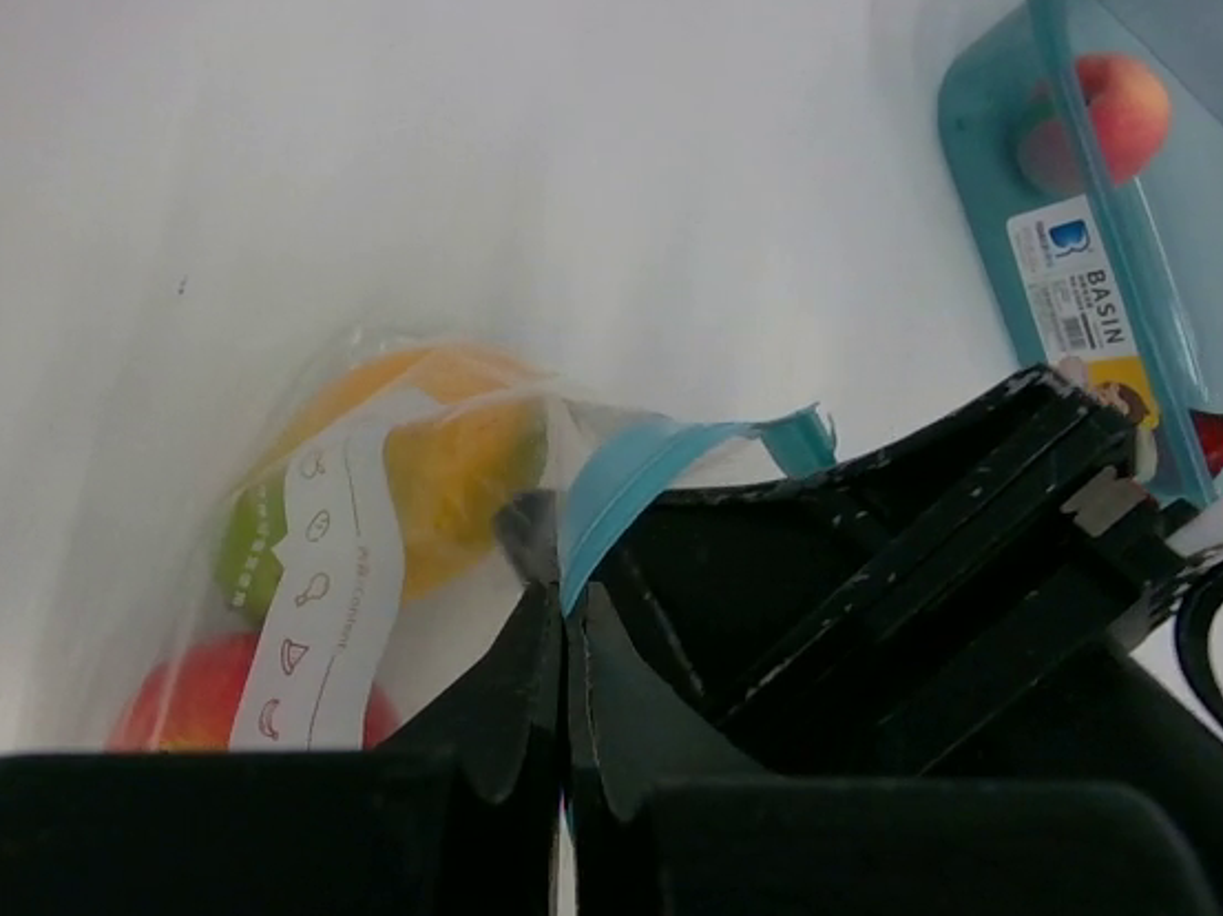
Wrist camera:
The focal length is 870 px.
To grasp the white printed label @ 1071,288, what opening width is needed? Somewhere near 4.3 centimetres.
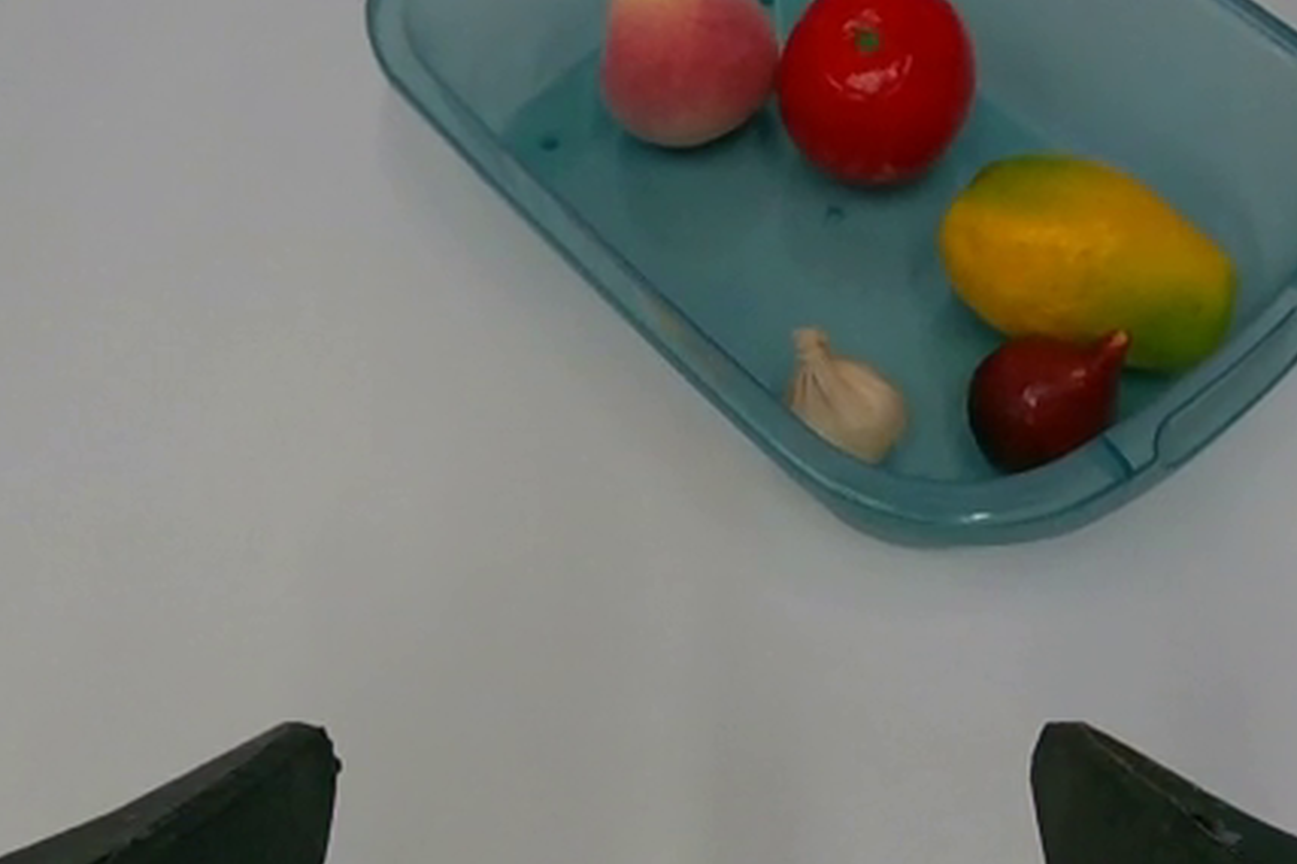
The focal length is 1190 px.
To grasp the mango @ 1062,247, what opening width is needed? Somewhere near 6.2 centimetres.
